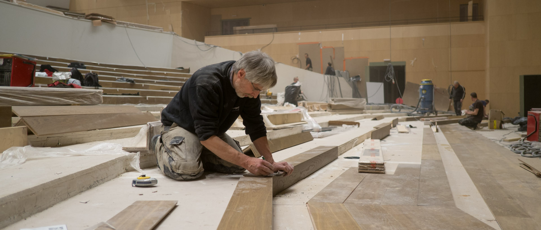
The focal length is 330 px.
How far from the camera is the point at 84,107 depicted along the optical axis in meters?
2.75

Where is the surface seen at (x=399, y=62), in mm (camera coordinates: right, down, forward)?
(4948, -2012, 12539)

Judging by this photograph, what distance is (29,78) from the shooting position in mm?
3234

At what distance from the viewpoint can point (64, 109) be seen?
2512mm

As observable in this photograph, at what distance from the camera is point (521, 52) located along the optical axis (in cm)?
1017

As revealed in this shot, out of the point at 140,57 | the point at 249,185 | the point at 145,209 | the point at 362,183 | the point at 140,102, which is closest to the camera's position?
the point at 145,209

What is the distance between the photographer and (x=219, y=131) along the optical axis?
1.75 metres

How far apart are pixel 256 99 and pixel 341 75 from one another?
11.1 metres

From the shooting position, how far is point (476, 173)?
2.32m

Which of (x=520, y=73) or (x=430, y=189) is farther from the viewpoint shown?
(x=520, y=73)

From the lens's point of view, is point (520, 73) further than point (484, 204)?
Yes

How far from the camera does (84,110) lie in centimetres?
266

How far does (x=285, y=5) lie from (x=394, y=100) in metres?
6.52

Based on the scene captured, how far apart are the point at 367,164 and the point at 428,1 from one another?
1367 cm

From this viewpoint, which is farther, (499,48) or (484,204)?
(499,48)

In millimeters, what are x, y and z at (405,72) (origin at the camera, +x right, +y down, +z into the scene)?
(5187, -1630, 12516)

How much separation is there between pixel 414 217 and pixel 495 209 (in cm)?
53

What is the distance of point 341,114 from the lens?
27.4 feet

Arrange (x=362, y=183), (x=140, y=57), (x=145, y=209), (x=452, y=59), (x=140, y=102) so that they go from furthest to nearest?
1. (x=452, y=59)
2. (x=140, y=57)
3. (x=140, y=102)
4. (x=362, y=183)
5. (x=145, y=209)

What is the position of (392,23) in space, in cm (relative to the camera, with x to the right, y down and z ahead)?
(515, -388, 1380)

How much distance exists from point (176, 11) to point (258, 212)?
1438 cm

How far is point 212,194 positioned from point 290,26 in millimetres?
14311

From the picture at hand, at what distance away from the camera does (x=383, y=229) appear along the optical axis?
1.11m
